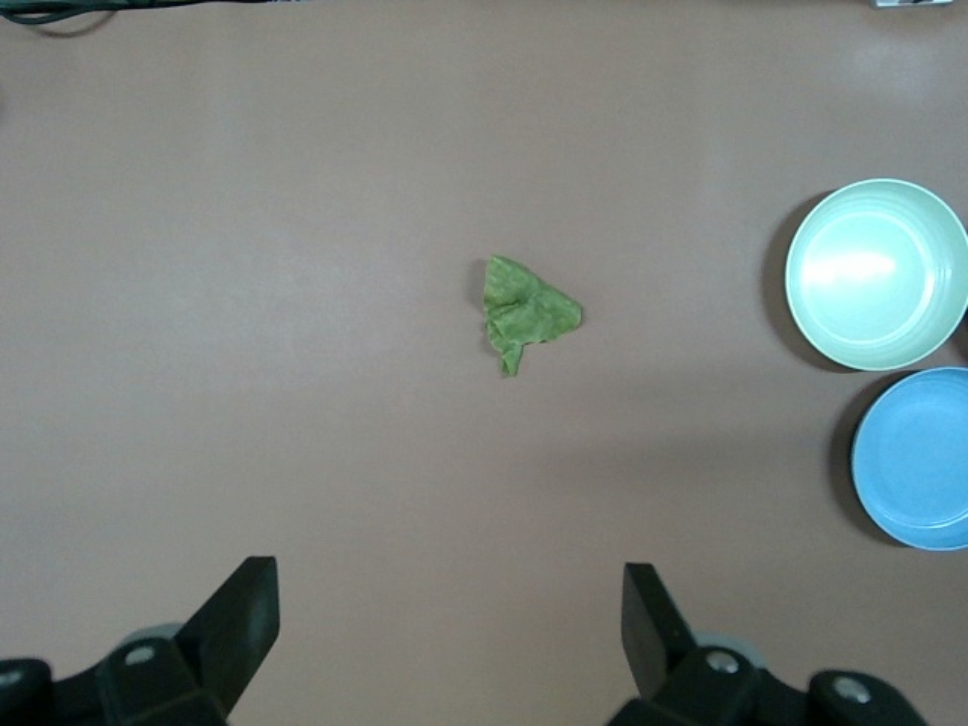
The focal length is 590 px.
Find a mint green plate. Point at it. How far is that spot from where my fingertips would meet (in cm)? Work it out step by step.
Where the fingertips would meet: pixel (451, 591), depth ≈ 16.4 cm
Mint green plate: pixel (879, 253), depth ≈ 61.9 cm
Ahead = object depth − fingertip depth = 61.9 − 16.4 = 45.5 cm
Right of the fingertips ≈ 42.7 cm
Down from the fingertips ≈ -18.6 cm
Straight-line distance = √(ahead² + right² + down²) = √(45.5² + 42.7² + (-18.6)²) = 65.1 cm
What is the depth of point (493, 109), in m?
0.613
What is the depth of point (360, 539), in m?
0.636
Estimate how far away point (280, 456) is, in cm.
63.0
